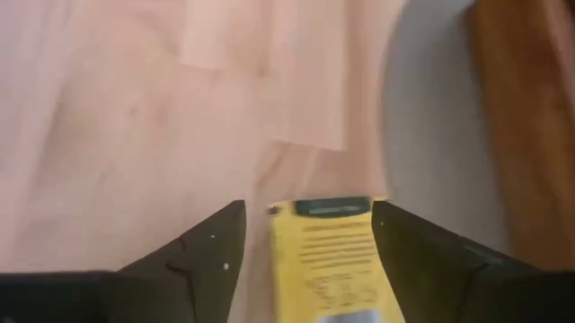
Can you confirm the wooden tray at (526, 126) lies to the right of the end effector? yes
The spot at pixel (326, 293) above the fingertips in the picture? no
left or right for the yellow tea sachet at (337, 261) right
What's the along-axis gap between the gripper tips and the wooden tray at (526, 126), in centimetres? 6.4 centimetres
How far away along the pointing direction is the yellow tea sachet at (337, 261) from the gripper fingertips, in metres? 0.021 metres
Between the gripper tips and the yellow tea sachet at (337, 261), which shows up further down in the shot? the yellow tea sachet at (337, 261)
